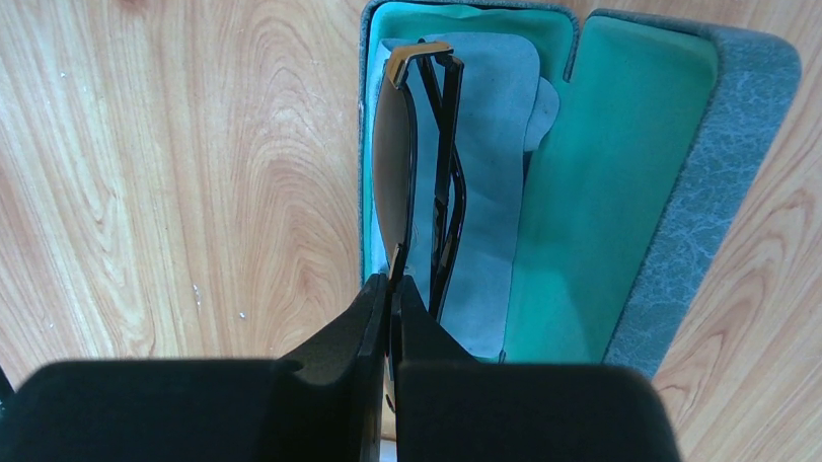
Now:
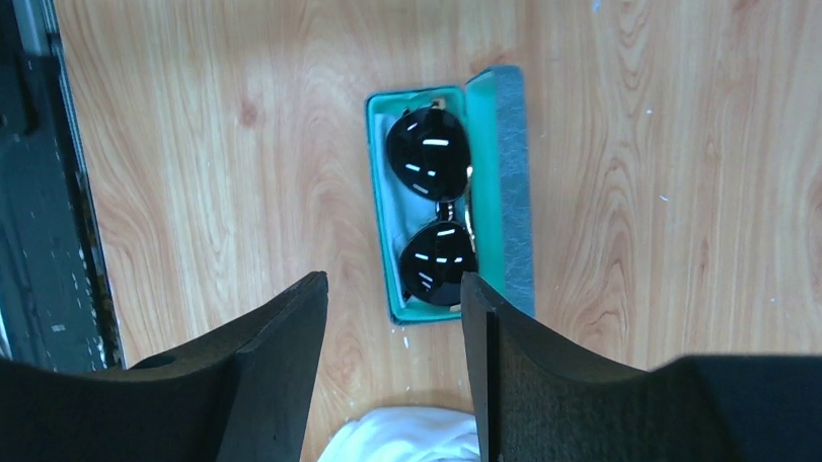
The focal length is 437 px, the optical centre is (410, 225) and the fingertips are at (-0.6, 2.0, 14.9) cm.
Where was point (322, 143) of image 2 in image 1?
[278, 70]
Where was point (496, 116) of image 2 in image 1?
[671, 169]
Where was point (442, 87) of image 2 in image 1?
[535, 7]
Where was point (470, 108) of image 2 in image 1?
[586, 76]
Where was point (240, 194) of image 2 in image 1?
[128, 136]
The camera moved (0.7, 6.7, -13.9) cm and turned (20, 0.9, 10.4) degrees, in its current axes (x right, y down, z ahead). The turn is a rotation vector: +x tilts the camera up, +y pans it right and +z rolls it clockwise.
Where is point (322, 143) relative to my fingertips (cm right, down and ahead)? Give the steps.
Same point in image 1: (278, 70)
Lens distortion: small
With the camera's turn undone = (278, 70) rotated by (-20, -0.9, -10.4) degrees = (266, 253)
Shift in y = 253 - 143 = 110 px
Pixels from centre = 253 - 225 = 28 px
Depth = (focal length * move down - pixels from centre * move ahead) / shift = (437 * 6.7 - 28 * (-13.9)) / 110 = (2927.9 - (-389.2)) / 110 = 3317.1 / 110 = 30.2 cm
Right of the camera = (x - centre x) * depth / focal length = (322 - 410) * 30.2 / 437 = -6.1 cm
Down from the camera = (y - centre y) * depth / focal length = (143 - 225) * 30.2 / 437 = -5.7 cm
From the fingertips = (right, down, depth) - fingertips = (-6.1, -5.7, 30.2) - (-0.6, 2.0, 14.9) = (-5.5, -7.7, 15.3) cm
If I closed now, would that point be between the fingertips? no
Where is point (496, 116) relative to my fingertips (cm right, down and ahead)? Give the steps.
Same point in image 1: (671, 169)
Lens distortion: small
With the camera's turn undone = (671, 169) rotated by (-20, -0.9, -10.4) degrees = (661, 277)
Shift in x = 661 - 496 = 165 px
Pixels from centre = 661 - 410 = 251 px
Depth = (focal length * move right - pixels from centre * move ahead) / shift = (437 * 0.7 - 251 * (-13.9)) / 165 = (305.9 - (-3488.9)) / 165 = 3794.8 / 165 = 23.0 cm
Right of the camera = (x - centre x) * depth / focal length = (496 - 410) * 23.0 / 437 = 4.5 cm
Down from the camera = (y - centre y) * depth / focal length = (116 - 225) * 23.0 / 437 = -5.7 cm
From the fingertips = (right, down, depth) - fingertips = (4.5, -5.7, 23.0) - (-0.6, 2.0, 14.9) = (5.1, -7.7, 8.1) cm
If I closed now, would that point be between the fingertips? no
